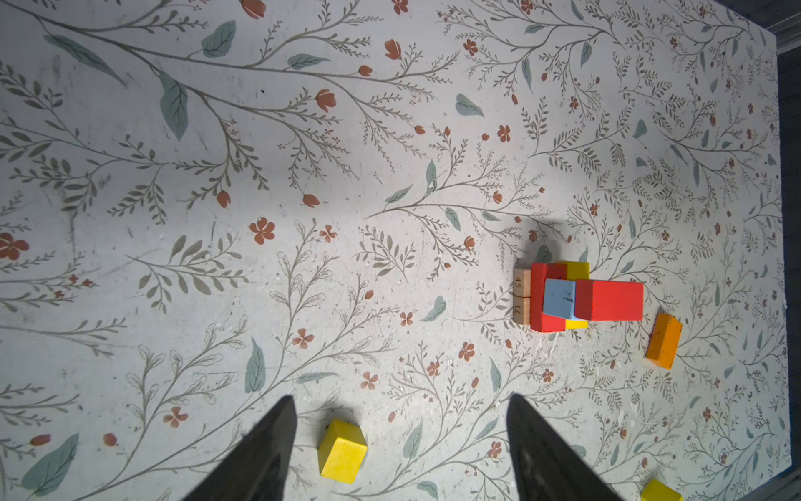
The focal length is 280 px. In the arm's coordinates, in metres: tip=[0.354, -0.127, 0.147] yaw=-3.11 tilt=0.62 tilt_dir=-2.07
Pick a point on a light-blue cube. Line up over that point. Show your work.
Light-blue cube: at (560, 289)
Where the gripper would land: (339, 331)
Gap right in the picture ~ 0.180 m
Gap up in the picture ~ 0.028 m
Picture right, in the arm's axes = (cos(yaw), sin(yaw)) = (cos(-3.11), sin(-3.11)) = (-1.000, -0.032)
Picture up, in the arm's axes = (-sin(yaw), cos(yaw)) = (0.032, -1.000)
Move = gap right * picture right + gap up * picture up = 0.180 * (-1.000, -0.032) + 0.028 * (0.032, -1.000) = (-0.179, -0.034) m
Target = tip + move = (0.354, -0.127) + (-0.179, -0.034) = (0.175, -0.161) m
Length of the move = sqrt((-0.179)**2 + (-0.034)**2) = 0.182 m
Lined up before the move (within 0.02 m)? 0.182 >= 0.02, so no
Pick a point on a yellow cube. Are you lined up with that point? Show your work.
Yellow cube: at (343, 447)
Where the gripper would land: (339, 331)
Gap right in the picture ~ 0.000 m
Gap up in the picture ~ -0.069 m
Picture right, in the arm's axes = (cos(yaw), sin(yaw)) = (cos(-3.11), sin(-3.11)) = (-1.000, -0.032)
Picture up, in the arm's axes = (-sin(yaw), cos(yaw)) = (0.032, -1.000)
Move = gap right * picture right + gap up * picture up = 0.000 * (-1.000, -0.032) + (-0.069) * (0.032, -1.000) = (-0.002, 0.069) m
Target = tip + move = (0.354, -0.127) + (-0.002, 0.069) = (0.352, -0.058) m
Length of the move = sqrt((-0.002)**2 + 0.069**2) = 0.069 m
Lined up (within 0.02 m)? 0.069 >= 0.02, so no
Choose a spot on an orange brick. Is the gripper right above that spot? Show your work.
Orange brick: at (663, 345)
Where the gripper would land: (339, 331)
Gap right in the picture ~ 0.391 m
Gap up in the picture ~ -0.044 m
Picture right, in the arm's axes = (cos(yaw), sin(yaw)) = (cos(-3.11), sin(-3.11)) = (-1.000, -0.032)
Picture up, in the arm's axes = (-sin(yaw), cos(yaw)) = (0.032, -1.000)
Move = gap right * picture right + gap up * picture up = 0.391 * (-1.000, -0.032) + (-0.044) * (0.032, -1.000) = (-0.392, 0.031) m
Target = tip + move = (0.354, -0.127) + (-0.392, 0.031) = (-0.038, -0.096) m
Length of the move = sqrt((-0.392)**2 + 0.031**2) = 0.393 m
Lined up (within 0.02 m)? 0.393 >= 0.02, so no
